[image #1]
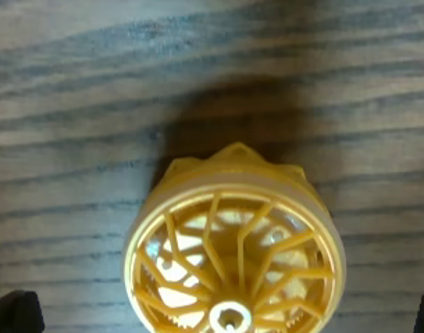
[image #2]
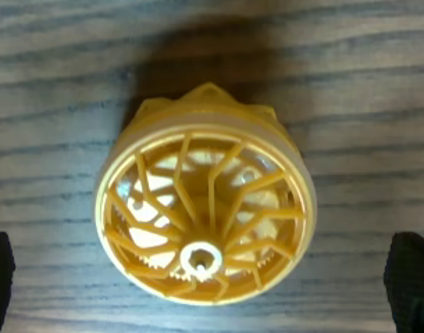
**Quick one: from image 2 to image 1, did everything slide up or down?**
Down

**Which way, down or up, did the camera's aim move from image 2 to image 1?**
Up

